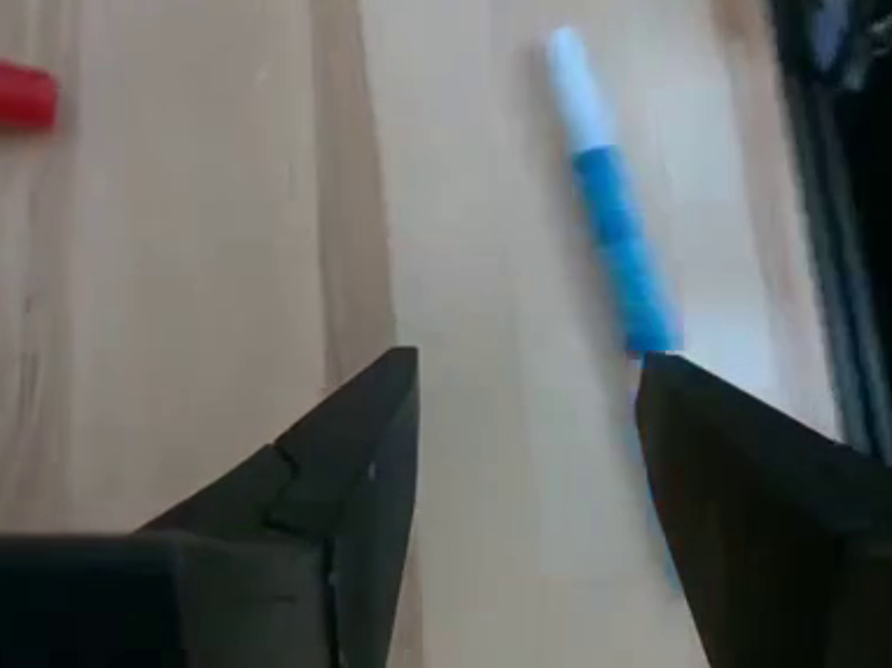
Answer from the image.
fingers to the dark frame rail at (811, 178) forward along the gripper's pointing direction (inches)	4.6
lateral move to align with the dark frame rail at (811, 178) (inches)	right 3.5
